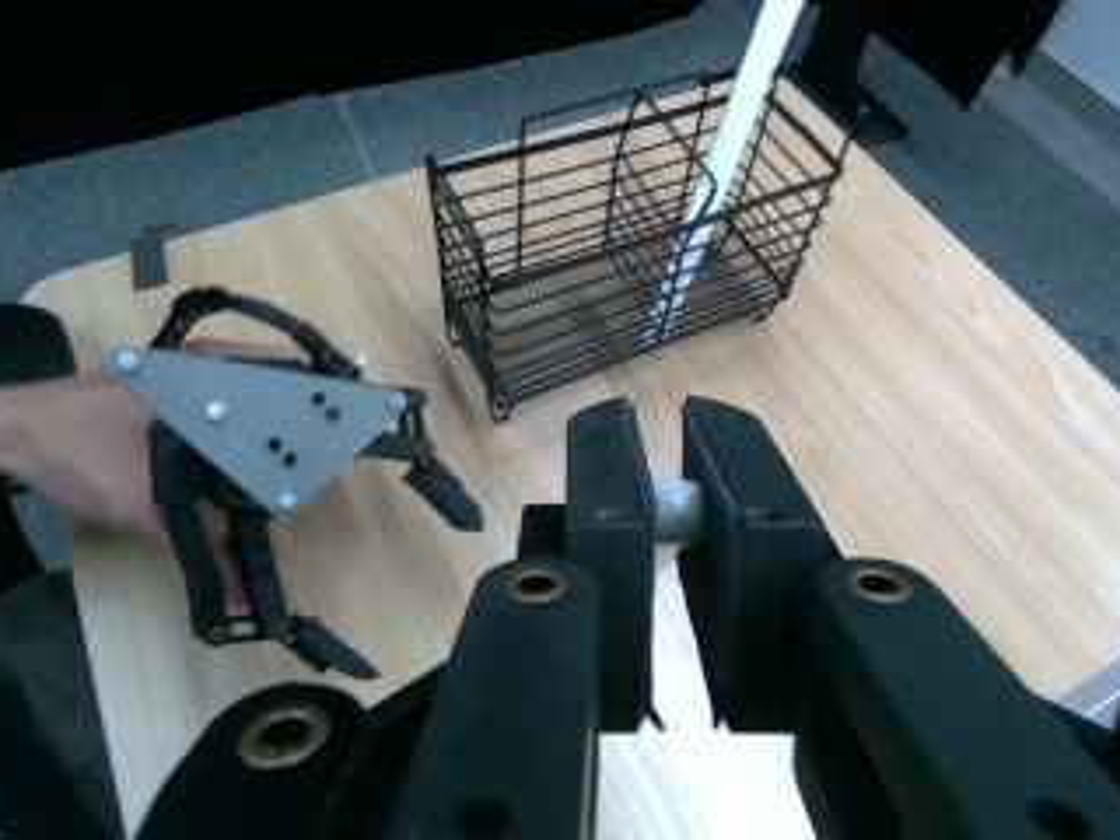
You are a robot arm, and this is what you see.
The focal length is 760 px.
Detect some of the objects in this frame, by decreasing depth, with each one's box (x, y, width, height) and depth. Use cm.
1. black wire basket: [427, 74, 420, 346], 52.4 cm
2. white stick: [651, 0, 154, 340], 40.0 cm

